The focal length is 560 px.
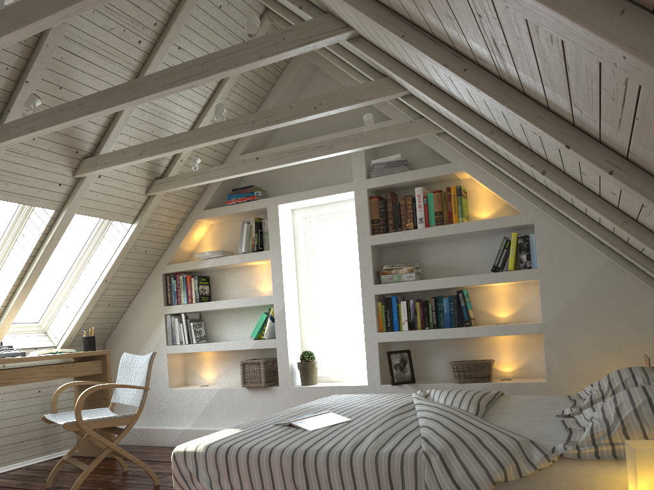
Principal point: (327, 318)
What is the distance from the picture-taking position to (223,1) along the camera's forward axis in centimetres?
328

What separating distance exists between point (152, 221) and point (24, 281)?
972 millimetres

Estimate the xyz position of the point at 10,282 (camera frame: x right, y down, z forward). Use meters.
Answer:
(-2.07, -0.23, 3.67)

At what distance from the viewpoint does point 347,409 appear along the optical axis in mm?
2668

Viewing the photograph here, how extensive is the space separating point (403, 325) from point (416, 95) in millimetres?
1632

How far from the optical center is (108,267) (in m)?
4.16

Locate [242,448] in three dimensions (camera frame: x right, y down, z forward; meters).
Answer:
(-0.31, 0.47, 2.03)

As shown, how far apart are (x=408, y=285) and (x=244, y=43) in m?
1.94

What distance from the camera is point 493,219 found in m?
3.42

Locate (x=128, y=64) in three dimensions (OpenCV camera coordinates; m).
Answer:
(-1.11, -1.41, 3.13)

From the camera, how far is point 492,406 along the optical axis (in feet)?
8.48

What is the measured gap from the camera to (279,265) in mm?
4084

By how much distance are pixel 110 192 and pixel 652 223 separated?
10.6 feet

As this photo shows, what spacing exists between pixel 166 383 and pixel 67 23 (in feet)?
8.86

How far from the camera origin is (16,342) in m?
4.18

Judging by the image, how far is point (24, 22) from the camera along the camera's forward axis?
177 centimetres

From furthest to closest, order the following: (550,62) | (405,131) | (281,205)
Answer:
(281,205) → (405,131) → (550,62)

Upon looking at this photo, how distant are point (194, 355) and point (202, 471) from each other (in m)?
2.71

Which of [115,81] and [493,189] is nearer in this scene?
[115,81]

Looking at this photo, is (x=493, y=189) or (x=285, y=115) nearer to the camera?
(x=285, y=115)

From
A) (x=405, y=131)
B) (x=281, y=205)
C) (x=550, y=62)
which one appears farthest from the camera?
(x=281, y=205)

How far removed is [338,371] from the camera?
4207 millimetres
